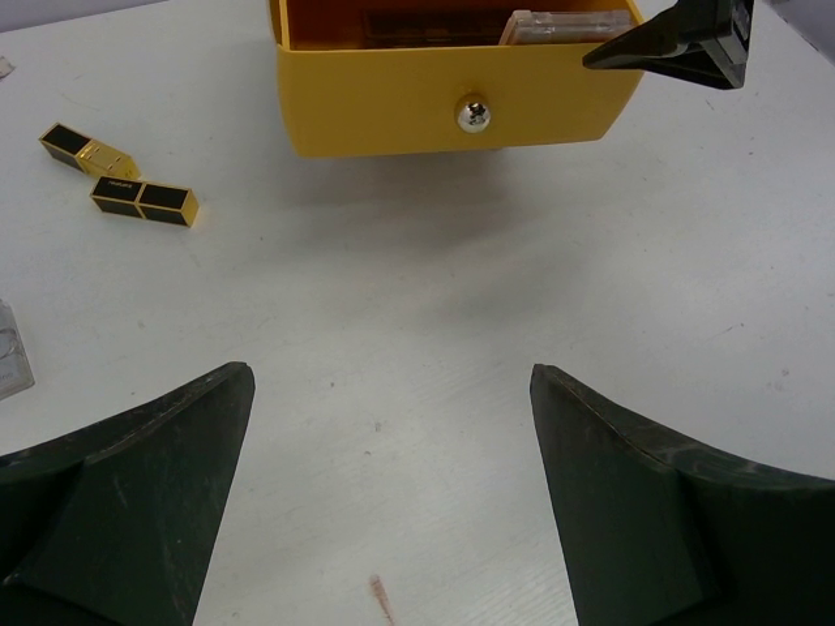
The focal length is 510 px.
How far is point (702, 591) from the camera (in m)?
0.065
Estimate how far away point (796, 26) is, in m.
0.606
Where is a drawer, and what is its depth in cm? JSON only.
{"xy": [355, 101], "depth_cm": 30.0}
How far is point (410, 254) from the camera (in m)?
0.423
